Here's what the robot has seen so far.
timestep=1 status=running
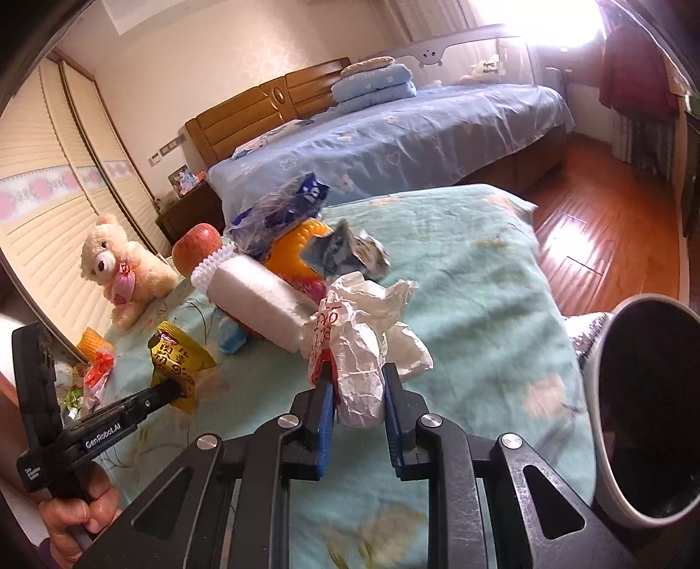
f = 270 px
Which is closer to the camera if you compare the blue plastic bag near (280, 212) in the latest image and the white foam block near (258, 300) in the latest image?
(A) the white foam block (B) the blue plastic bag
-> A
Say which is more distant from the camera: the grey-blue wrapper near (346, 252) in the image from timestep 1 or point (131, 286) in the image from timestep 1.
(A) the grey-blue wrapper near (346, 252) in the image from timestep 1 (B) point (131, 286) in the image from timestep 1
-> B
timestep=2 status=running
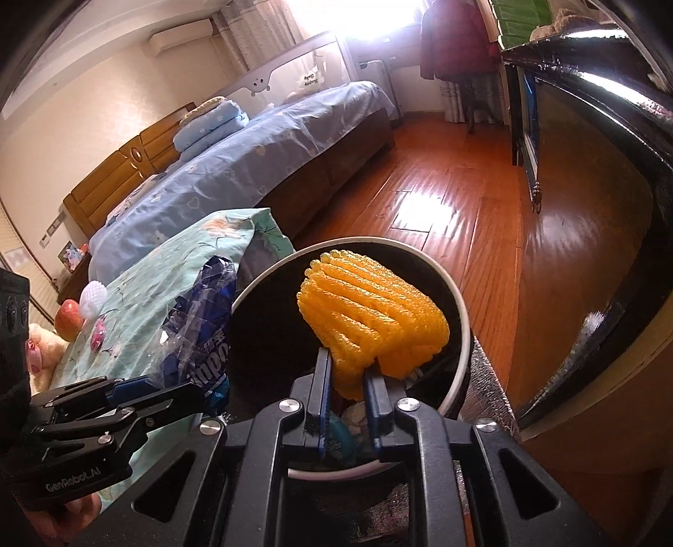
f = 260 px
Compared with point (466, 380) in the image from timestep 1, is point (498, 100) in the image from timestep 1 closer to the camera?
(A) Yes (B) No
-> B
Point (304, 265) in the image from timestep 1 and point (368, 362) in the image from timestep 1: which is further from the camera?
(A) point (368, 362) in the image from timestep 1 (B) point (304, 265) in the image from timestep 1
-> B
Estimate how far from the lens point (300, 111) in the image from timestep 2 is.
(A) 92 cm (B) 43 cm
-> A
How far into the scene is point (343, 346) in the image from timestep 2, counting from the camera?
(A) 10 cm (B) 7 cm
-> A
